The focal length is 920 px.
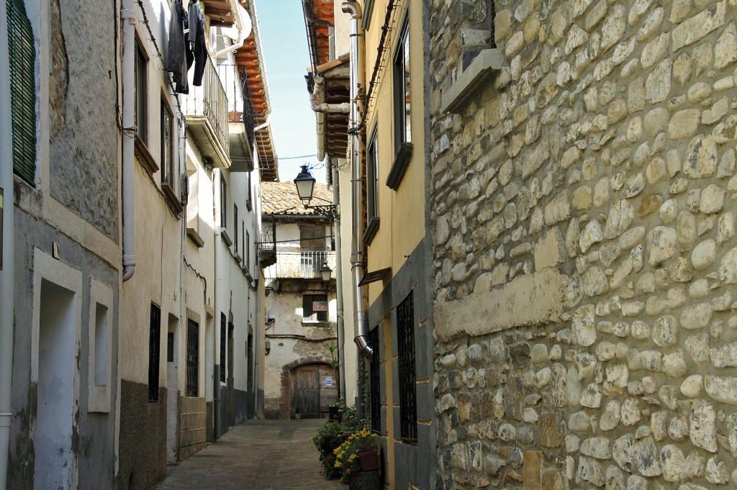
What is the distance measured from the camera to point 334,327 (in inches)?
1390

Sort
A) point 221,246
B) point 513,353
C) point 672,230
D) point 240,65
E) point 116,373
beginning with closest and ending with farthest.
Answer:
point 672,230 → point 513,353 → point 116,373 → point 221,246 → point 240,65

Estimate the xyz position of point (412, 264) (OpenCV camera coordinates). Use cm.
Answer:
(36, 16, 761)

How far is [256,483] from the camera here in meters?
11.0

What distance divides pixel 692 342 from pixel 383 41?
6.88 m

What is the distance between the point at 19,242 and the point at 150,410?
5061mm

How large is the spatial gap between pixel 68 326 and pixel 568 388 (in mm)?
4191

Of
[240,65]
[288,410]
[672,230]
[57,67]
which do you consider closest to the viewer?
[672,230]

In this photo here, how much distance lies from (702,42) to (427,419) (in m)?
4.24

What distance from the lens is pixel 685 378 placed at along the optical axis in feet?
10.5

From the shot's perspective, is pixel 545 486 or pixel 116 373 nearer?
pixel 545 486

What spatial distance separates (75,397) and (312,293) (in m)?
28.4

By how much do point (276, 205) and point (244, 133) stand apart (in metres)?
17.1

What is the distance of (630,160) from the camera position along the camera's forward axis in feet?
12.0

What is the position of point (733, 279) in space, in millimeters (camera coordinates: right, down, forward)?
(1154, 109, 2922)

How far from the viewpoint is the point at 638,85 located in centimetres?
361

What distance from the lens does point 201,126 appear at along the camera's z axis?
13.9m

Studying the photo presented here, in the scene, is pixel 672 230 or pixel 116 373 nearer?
pixel 672 230

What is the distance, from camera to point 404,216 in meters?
8.36

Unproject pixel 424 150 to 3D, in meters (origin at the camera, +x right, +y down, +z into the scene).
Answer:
(0.42, -0.72, 7.03)

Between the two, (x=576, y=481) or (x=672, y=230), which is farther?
(x=576, y=481)

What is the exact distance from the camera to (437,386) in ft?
21.8

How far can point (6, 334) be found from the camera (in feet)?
15.9
